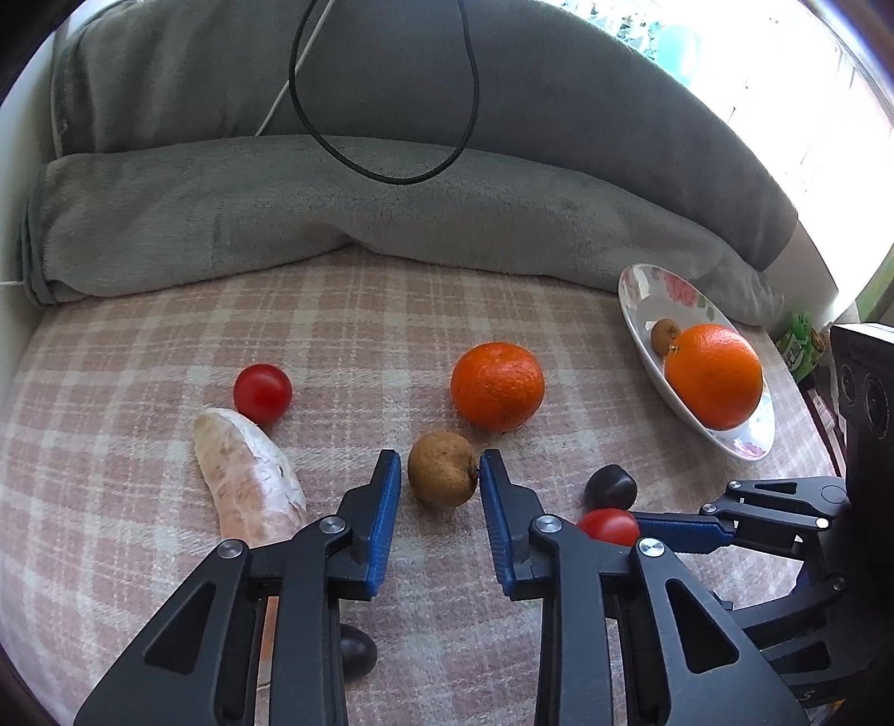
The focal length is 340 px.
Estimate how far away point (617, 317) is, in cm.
24.0
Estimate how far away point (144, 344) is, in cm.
13.4
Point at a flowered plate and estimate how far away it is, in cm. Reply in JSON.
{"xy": [643, 291], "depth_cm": 23.0}
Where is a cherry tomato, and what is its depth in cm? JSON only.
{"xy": [263, 391], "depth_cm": 12.4}
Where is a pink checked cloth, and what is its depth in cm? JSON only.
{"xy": [347, 335], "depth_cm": 16.8}
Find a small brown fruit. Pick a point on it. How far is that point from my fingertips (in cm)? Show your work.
Where the fingertips would meet: at (440, 461), depth ~ 13.1 cm
Small brown fruit: at (442, 475), depth ~ 11.5 cm
Forward = object depth - fingertip depth = 11.5 - 13.1 = -1.6 cm
Right of the fingertips ~ 0.1 cm
Down from the fingertips ~ 0.1 cm
Distance = sqrt(forward**2 + right**2 + down**2) = sqrt((-1.6)**2 + 0.1**2 + 0.1**2) = 1.6 cm
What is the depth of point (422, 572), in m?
0.113
